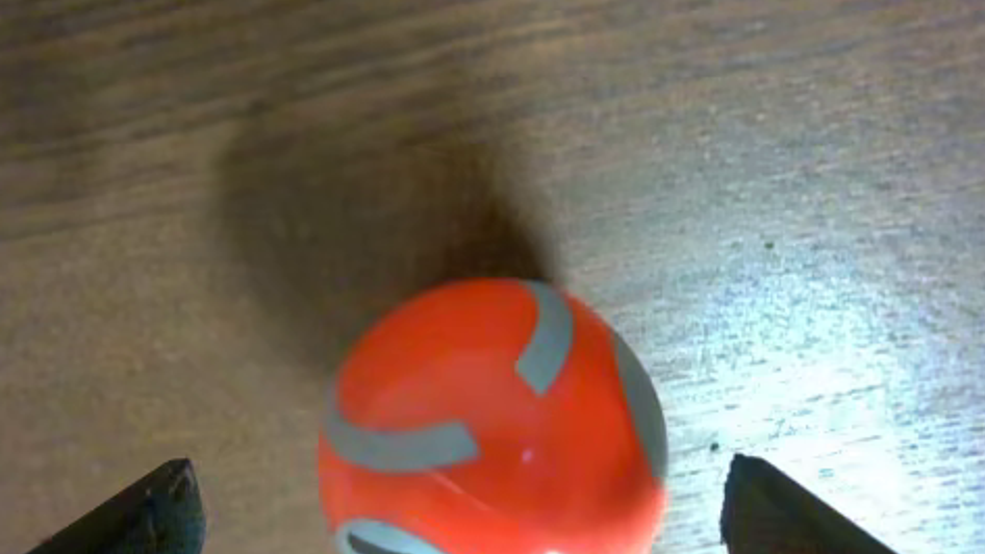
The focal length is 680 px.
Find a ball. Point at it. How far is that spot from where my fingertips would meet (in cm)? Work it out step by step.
Where the fingertips would meet: pixel (444, 497), depth: about 9.5 cm
Ball: pixel (490, 446), depth: about 9.3 cm
Ahead = object depth - fingertip depth = 9.3 - 9.5 = -0.2 cm
Right of the fingertips: about 0.6 cm
Down from the fingertips: about -0.8 cm
Total distance = sqrt(ahead^2 + right^2 + down^2) = sqrt((-0.2)^2 + 0.6^2 + (-0.8)^2) = 1.0 cm
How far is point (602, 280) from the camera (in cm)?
14.2
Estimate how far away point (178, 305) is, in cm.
14.7
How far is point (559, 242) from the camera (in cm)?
14.0
